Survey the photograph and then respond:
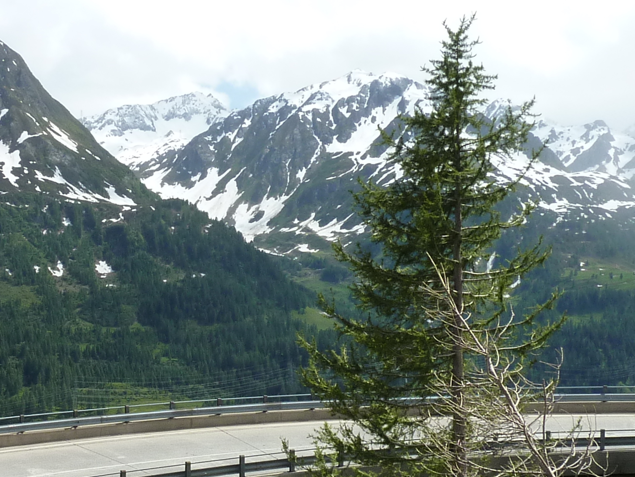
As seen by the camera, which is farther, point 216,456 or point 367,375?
point 216,456

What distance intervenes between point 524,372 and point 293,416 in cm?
2217

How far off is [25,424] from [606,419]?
25.6 metres

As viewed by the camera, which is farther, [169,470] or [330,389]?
[169,470]

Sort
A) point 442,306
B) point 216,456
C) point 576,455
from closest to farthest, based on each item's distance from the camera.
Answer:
point 442,306 → point 576,455 → point 216,456

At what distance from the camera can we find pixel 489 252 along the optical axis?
75.3 feet

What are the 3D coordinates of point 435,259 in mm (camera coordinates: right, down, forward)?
(2754, 582, 21756)

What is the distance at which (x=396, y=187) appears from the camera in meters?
22.3

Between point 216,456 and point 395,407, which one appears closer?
point 395,407

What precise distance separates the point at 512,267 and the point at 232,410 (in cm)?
2116

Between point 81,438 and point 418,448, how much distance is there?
1960 centimetres

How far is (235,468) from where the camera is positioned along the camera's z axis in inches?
1052

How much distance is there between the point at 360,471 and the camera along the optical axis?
70.8 ft

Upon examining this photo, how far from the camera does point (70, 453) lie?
106 ft

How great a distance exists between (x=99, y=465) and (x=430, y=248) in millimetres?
15524

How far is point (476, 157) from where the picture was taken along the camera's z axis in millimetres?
22204

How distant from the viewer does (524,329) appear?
23.6m

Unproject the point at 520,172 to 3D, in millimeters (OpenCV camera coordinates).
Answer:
(4595, -1416, 21653)

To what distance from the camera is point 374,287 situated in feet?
73.5

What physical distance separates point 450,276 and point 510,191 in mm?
2354

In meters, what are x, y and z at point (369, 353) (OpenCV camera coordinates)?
(1.33, 3.07, 23.28)

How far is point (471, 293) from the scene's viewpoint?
858 inches

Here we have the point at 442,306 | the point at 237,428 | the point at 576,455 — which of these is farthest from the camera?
the point at 237,428
